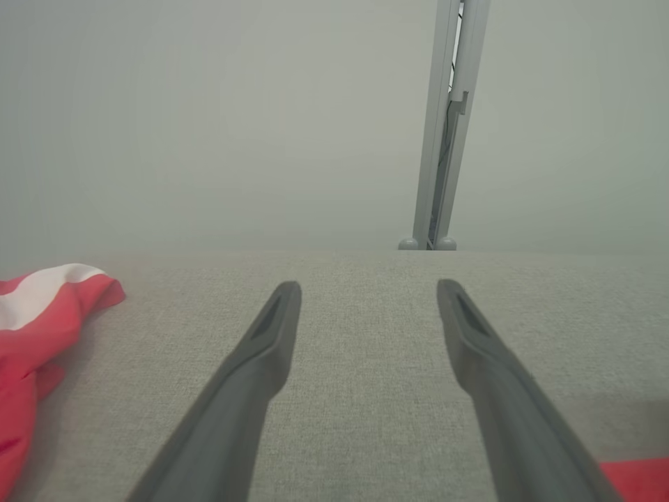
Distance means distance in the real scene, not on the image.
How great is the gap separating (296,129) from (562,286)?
45.8cm

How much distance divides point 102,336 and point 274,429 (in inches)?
6.24

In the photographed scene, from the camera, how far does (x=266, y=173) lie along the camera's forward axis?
622mm

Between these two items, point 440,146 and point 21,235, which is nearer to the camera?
point 440,146

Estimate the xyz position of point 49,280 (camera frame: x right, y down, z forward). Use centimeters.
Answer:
(-20.9, 2.2, 26.9)

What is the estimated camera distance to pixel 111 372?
226 mm

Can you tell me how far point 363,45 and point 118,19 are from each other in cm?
35.7

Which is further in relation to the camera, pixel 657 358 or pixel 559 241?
pixel 559 241

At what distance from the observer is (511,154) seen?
57.1cm

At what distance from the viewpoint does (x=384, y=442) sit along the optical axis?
0.171 meters

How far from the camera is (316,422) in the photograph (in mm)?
183

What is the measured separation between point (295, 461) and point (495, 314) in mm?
183

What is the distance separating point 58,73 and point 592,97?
33.46 inches

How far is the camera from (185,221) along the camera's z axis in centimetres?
68.4

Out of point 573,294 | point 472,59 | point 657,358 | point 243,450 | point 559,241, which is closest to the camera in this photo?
point 243,450

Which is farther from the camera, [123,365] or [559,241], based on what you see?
[559,241]

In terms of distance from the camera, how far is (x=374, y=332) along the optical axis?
24.5 cm

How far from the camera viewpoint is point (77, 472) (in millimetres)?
169

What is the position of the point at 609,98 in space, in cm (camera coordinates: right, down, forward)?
(44.6, -25.1, 50.6)

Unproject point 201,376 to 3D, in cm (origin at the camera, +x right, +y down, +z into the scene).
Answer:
(-8.2, 7.8, 21.9)

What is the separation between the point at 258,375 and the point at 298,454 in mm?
120

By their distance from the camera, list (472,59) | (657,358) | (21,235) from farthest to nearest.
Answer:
(21,235), (472,59), (657,358)

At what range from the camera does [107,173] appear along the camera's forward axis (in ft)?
2.138
